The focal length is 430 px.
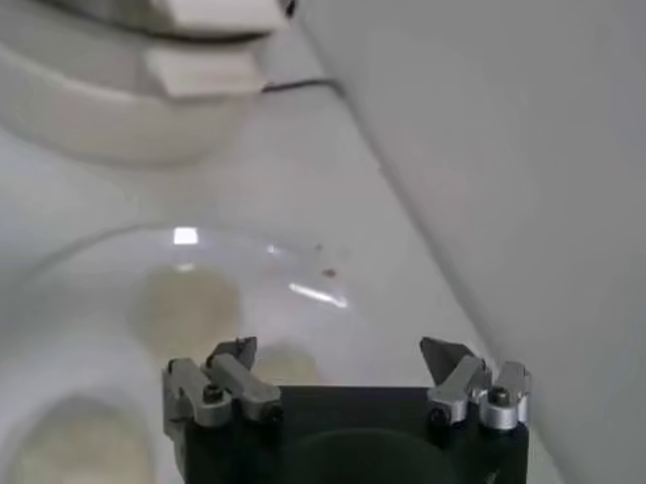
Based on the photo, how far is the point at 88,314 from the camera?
0.996 ft

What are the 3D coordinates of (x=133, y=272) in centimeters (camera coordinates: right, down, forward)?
(-14.6, 2.4, 33.0)

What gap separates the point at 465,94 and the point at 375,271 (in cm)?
22.0

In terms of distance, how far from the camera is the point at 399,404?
15.2cm

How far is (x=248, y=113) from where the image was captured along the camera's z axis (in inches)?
18.81

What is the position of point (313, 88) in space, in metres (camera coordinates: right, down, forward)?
(-0.012, -0.193, 0.543)

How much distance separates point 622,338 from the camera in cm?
37.1

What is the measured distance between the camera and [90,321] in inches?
11.89

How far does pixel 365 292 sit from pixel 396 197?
0.455ft

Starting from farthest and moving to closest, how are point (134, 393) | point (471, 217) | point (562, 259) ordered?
point (471, 217)
point (562, 259)
point (134, 393)

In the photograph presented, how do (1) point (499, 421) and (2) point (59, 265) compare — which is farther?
(2) point (59, 265)

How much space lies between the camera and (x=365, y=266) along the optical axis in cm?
43.8

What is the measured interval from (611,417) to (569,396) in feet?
0.125

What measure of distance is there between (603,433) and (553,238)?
0.186 m

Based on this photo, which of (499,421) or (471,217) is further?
(471,217)

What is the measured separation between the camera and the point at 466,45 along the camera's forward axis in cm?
46.1

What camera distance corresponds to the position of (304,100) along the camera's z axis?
52.5 centimetres

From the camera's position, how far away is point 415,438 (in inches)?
5.25

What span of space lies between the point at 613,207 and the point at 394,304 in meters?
0.207

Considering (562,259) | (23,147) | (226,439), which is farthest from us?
(562,259)

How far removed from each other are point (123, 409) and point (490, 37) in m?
0.465

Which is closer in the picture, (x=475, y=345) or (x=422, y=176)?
(x=475, y=345)

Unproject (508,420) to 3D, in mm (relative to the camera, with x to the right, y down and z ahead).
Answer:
(61, 58, 140)
